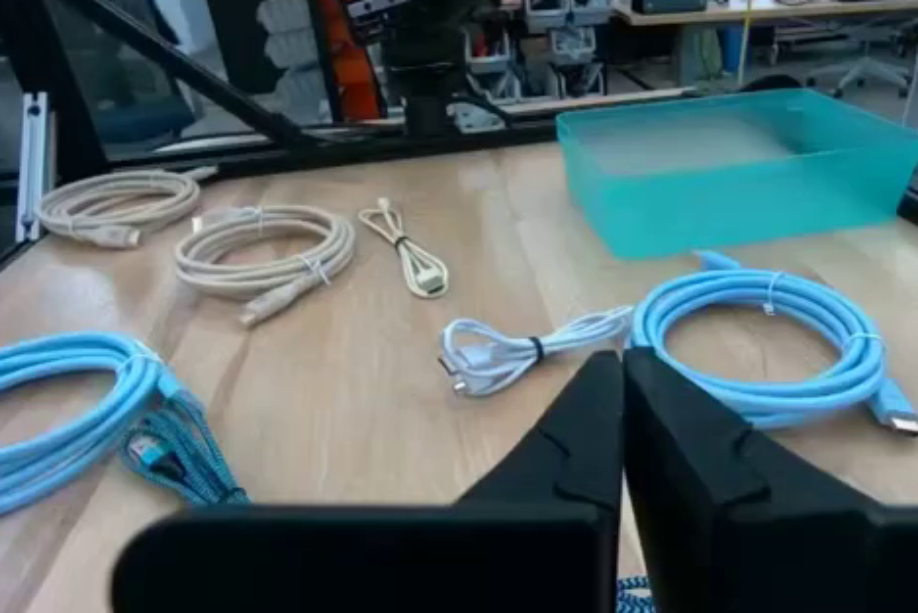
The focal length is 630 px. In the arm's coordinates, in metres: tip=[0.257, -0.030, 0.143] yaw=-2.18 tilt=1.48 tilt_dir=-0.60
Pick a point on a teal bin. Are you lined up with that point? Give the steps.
Teal bin: at (740, 169)
Where the gripper would land if lowered vertically: below the picture
Error right in the picture ≈ 0.114 m
Error up in the picture ≈ 0.337 m
Picture right, in the arm's axes = (cos(yaw), sin(yaw)) = (cos(-2.18), sin(-2.18)) = (-0.572, -0.820)
Picture up, in the arm's axes = (-sin(yaw), cos(yaw)) = (0.820, -0.572)
Move = error right · picture right + error up · picture up = 0.114 · (-0.572, -0.820) + 0.337 · (0.820, -0.572) = (0.211, -0.286) m
Goal = tip + move = (0.257, -0.030) + (0.211, -0.286) = (0.468, -0.316) m
Length of the move = √(0.211² + (-0.286)²) = 0.355 m
Lined up (within 0.02 m)? 0.355 ≥ 0.02, so no
